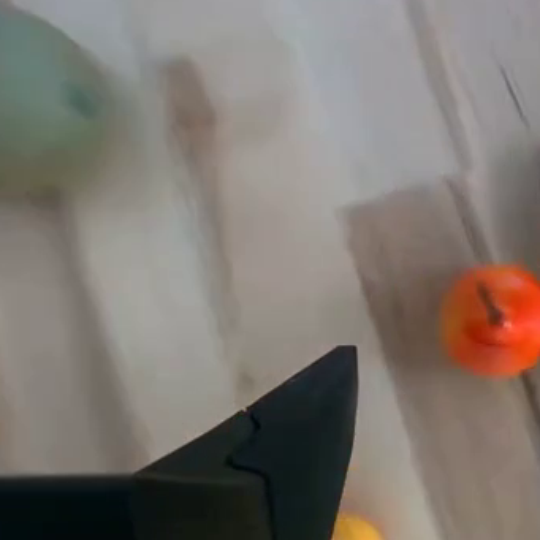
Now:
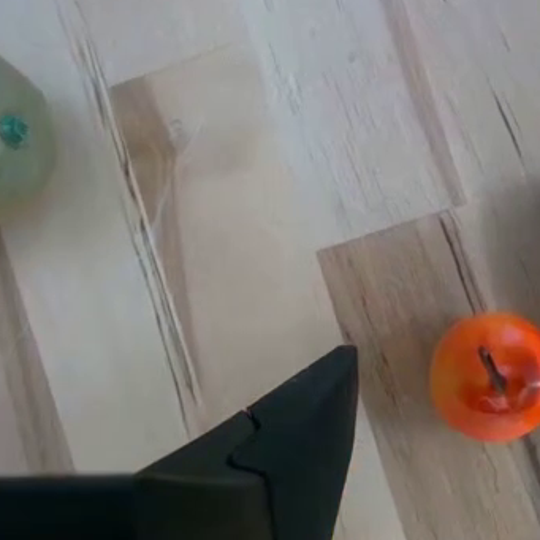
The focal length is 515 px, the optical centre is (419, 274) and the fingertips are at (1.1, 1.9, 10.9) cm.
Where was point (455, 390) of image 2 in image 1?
[462, 329]
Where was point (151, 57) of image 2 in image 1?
[193, 37]
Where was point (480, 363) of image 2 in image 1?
[483, 303]
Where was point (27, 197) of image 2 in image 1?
[88, 160]
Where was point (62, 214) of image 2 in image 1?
[118, 176]
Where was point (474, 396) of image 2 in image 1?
[478, 332]
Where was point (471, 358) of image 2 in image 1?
[475, 299]
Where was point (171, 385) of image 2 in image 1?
[213, 331]
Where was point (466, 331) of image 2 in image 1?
[471, 277]
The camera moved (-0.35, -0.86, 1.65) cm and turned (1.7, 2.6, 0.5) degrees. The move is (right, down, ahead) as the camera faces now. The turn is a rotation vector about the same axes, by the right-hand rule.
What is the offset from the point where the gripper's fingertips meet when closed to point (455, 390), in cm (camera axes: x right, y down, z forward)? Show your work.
Match in image 1: (462, 329)
Lens distortion: small
Corrected for the turn = (462, 329) rotated by (-1.7, -2.6, -0.5) degrees = (439, 344)
Disparity in y = 344 − 390 = -46 px
Pixels from centre = 344 − 274 = 70 px
Depth = (focal length × move down − pixels from centre × move ahead) / disparity = (515 × (-0.86) − 70 × 1.65) / (-46) = (-442.9 − 115.5) / (-46) = -558.4 / (-46) = 12.1 cm
Right of the camera = (x − centre x) × depth / focal length = (455 − 419) × 12.1 / 515 = 0.8 cm
Down from the camera = (y − centre y) × depth / focal length = (390 − 274) × 12.1 / 515 = 2.7 cm
From the fingertips = (right, down, depth) − fingertips = (0.8, 2.7, 12.1) − (1.1, 1.9, 10.9) = (-0.3, 0.8, 1.2) cm
Would the fingertips close on that exact spot? maybe
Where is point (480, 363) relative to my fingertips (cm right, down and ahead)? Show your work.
Match in image 1: (483, 303)
Lens distortion: small
Corrected for the turn = (483, 303) rotated by (-1.7, -2.6, -0.5) degrees = (460, 318)
Disparity in y = 318 − 363 = -45 px
Pixels from centre = 318 − 274 = 44 px
Depth = (focal length × move down − pixels from centre × move ahead) / disparity = (515 × (-0.86) − 44 × 1.65) / (-45) = (-442.9 − 72.6) / (-45) = -515.5 / (-45) = 11.5 cm
Right of the camera = (x − centre x) × depth / focal length = (480 − 419) × 11.5 / 515 = 1.4 cm
Down from the camera = (y − centre y) × depth / focal length = (363 − 274) × 11.5 / 515 = 2.0 cm
From the fingertips = (right, down, depth) − fingertips = (1.4, 2.0, 11.5) − (1.1, 1.9, 10.9) = (0.3, 0.1, 0.6) cm
Would the fingertips close on that exact spot? maybe
